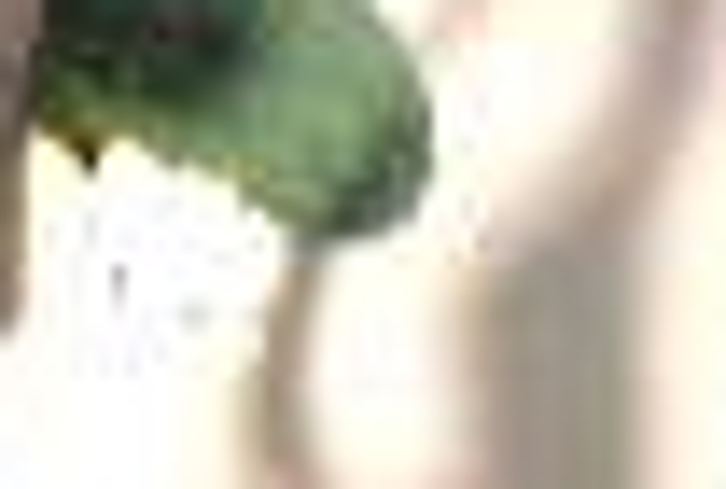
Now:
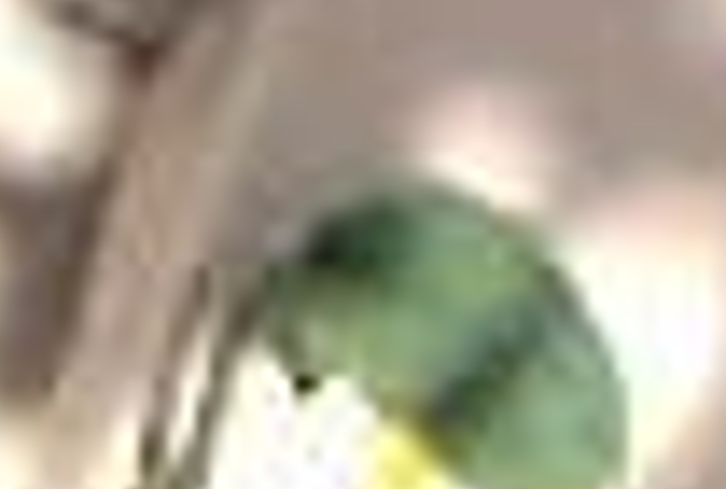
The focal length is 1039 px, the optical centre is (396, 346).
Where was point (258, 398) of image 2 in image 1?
[43, 178]
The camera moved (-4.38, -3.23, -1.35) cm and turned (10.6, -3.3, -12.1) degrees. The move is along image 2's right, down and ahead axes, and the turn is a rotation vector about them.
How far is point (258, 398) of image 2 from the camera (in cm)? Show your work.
In image 1: (43, 178)
Lens distortion: too large to triangulate
Depth ≈ 40.9 cm
